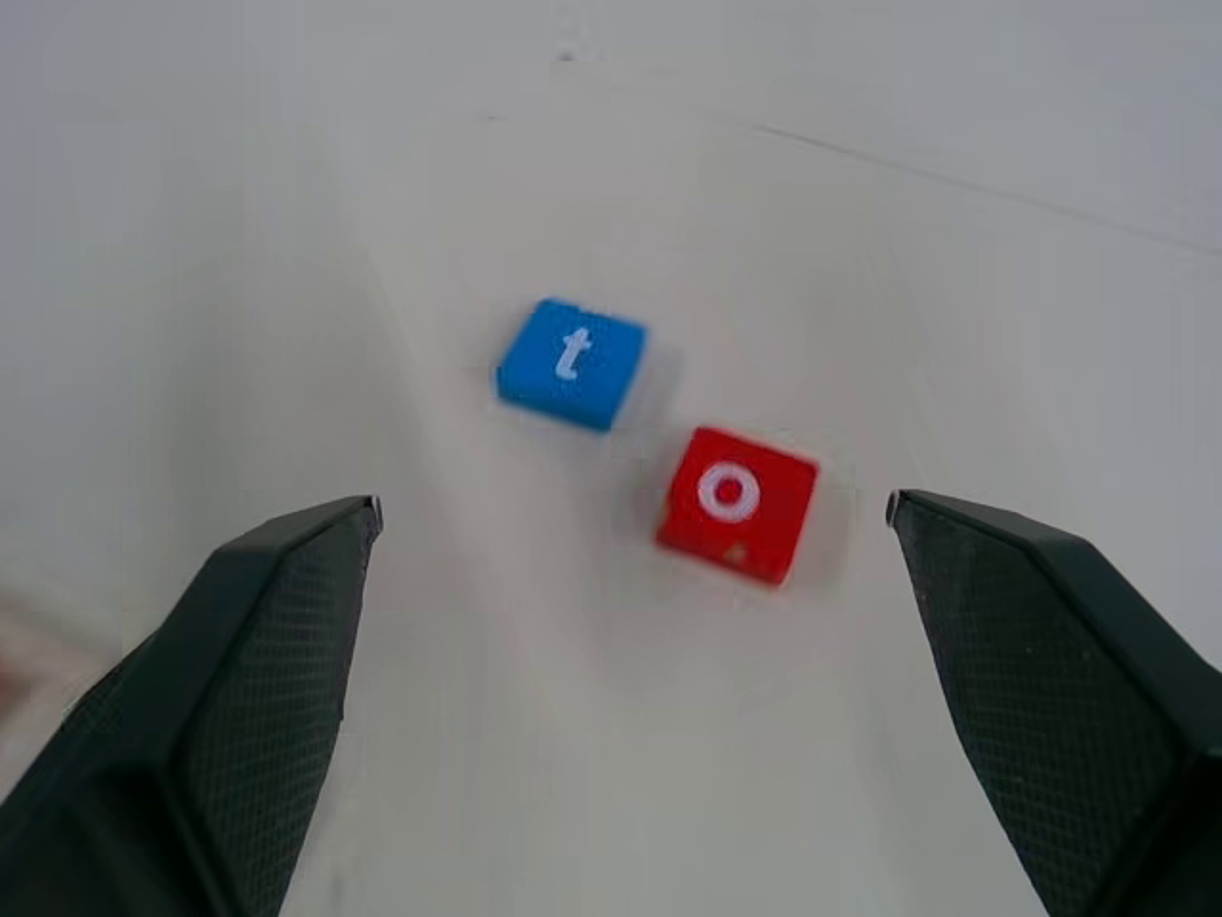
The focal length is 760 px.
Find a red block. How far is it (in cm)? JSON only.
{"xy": [739, 495], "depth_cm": 17.4}
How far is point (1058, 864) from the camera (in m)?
0.07
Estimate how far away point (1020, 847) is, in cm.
7.3
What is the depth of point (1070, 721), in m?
0.07
